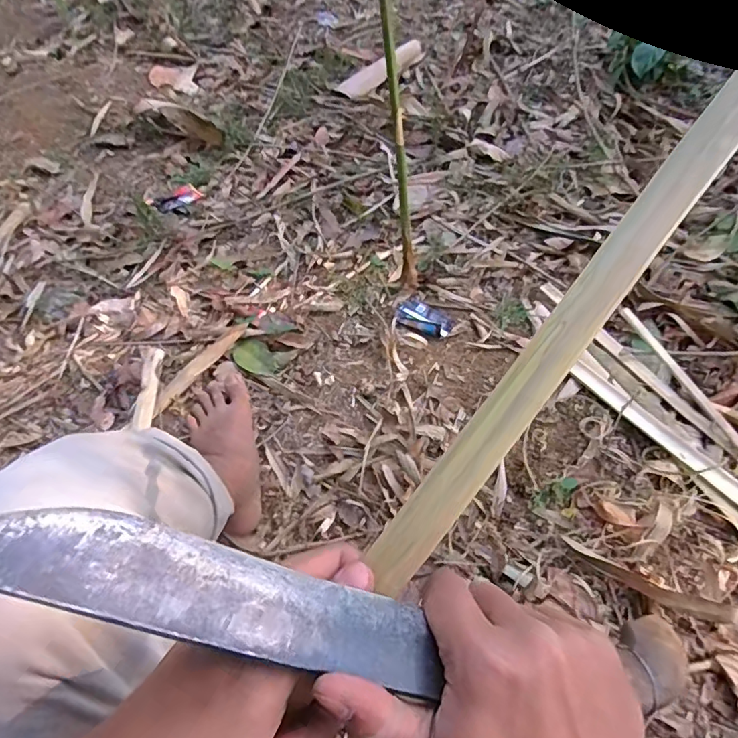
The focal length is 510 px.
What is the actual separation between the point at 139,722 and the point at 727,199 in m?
1.292

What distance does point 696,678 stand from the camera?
1.877ft

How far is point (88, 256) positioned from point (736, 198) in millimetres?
1352

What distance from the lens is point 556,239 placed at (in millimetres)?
1036

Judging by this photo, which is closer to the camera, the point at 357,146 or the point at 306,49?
the point at 357,146

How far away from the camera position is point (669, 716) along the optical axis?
1.833 feet

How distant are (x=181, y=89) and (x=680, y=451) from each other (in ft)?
5.102

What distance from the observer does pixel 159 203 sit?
1.176m

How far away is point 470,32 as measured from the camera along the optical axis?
1.619m

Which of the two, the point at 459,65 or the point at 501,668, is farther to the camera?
the point at 459,65

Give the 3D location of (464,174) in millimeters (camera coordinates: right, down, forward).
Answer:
(221, -451, 1183)

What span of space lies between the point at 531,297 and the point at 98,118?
1260mm

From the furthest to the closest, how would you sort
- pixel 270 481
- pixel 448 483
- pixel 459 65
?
pixel 459 65 → pixel 270 481 → pixel 448 483

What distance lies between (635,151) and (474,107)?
0.417 meters

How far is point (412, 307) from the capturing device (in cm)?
90.7

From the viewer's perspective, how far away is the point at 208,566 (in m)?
0.190

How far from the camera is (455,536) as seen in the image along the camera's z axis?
0.685 meters

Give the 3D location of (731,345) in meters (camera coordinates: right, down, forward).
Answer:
(0.581, -0.037, 0.818)

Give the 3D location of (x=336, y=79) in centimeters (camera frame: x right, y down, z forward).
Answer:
(-9.3, -82.5, 145.5)

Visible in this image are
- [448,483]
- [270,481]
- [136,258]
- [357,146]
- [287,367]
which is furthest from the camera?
[357,146]

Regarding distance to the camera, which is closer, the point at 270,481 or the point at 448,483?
the point at 448,483

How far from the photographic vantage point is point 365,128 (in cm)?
131.0

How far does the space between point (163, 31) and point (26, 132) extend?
64.5 centimetres
